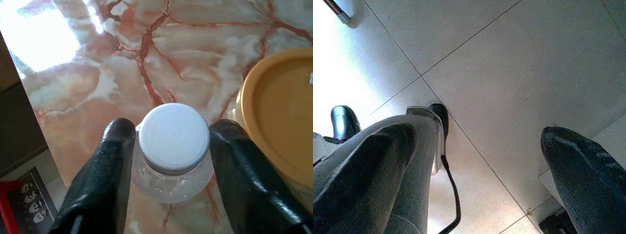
does the spot at (151,59) sit closer to the lens than the spot at (170,151) does
Return a boolean.
Answer: False
what depth is the spot at (77,82) at
Roughly is fine.
Answer: 24 cm
Which sits closer to the camera, the spot at (136,88) or the spot at (163,218), in this frame?
Answer: The spot at (163,218)
How far is the spot at (151,59) to the spot at (247,80)? Roughly is fine.
Answer: 13 cm
Please identify which of the spot at (72,131) and the spot at (247,80) is nearest the camera.
Answer: The spot at (247,80)
